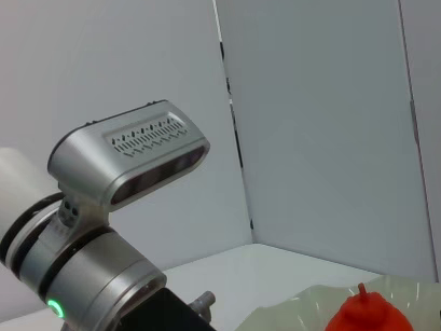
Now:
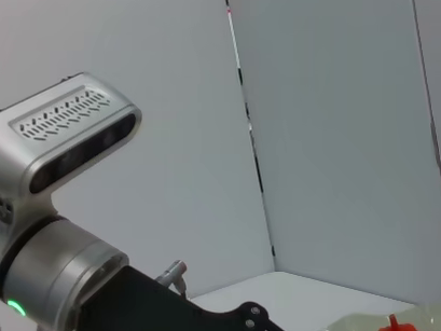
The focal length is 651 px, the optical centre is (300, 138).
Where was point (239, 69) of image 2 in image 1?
[221, 43]
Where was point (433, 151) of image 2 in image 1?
[412, 127]
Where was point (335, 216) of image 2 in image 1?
[314, 190]
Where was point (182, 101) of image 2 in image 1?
[163, 73]
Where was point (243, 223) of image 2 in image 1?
[221, 196]
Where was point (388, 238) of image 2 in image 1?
[365, 213]
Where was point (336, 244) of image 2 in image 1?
[314, 218]
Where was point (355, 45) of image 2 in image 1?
[337, 20]
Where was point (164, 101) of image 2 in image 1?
[144, 72]
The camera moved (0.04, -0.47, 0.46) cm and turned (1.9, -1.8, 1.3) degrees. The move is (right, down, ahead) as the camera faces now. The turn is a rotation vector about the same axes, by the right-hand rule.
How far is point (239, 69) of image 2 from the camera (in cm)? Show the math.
Match in image 1: (221, 43)
Lens distortion: small
Corrected for the turn = (221, 43) rotated by (-1.9, 1.8, -1.3) degrees = (240, 67)
Disparity in y = 67 − 69 = -2 px, too small to triangulate
Depth by eye ≈ 101.0 cm
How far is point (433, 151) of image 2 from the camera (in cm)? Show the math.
Match in image 1: (412, 127)
Lens distortion: small
Corrected for the turn = (412, 127) rotated by (-1.9, 1.8, -1.3) degrees = (433, 146)
Disparity in y = 146 − 151 = -5 px, too small to triangulate
Depth by eye ≈ 70.0 cm
